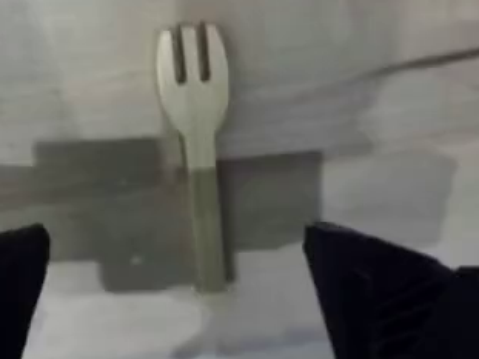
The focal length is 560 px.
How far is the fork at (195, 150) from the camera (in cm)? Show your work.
Physical span ≈ 11.0 cm
Edge pixels: (189, 24), (203, 292)
Span in pixels = sqrt((203 - 189)^2 + (292 - 24)^2) = 268 px
Depth = focal length * physical span / span in pixels = 560 * 11.0 / 268 = 23.0 cm
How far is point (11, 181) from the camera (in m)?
0.22
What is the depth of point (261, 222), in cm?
23.2
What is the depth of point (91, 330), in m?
0.25
